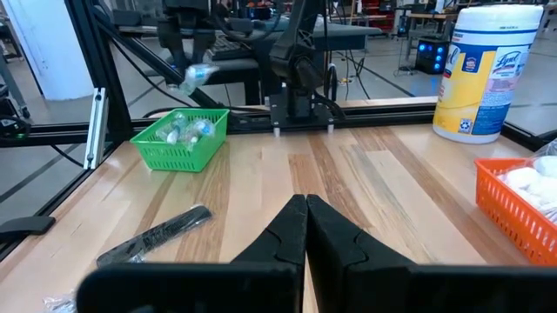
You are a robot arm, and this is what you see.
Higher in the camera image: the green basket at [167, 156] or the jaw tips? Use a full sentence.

In the camera image, the green basket at [167, 156] appears higher than the jaw tips.

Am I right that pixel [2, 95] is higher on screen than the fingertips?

Yes.

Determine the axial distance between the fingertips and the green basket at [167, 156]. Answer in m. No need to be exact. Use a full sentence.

To be level with the green basket at [167, 156], the gripper must still advance 0.30 m.

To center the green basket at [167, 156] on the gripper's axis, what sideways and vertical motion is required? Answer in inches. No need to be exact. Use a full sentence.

The sideways and vertical offset from the gripper's axis to the green basket at [167, 156] is 7 in to the left and 4 in down.

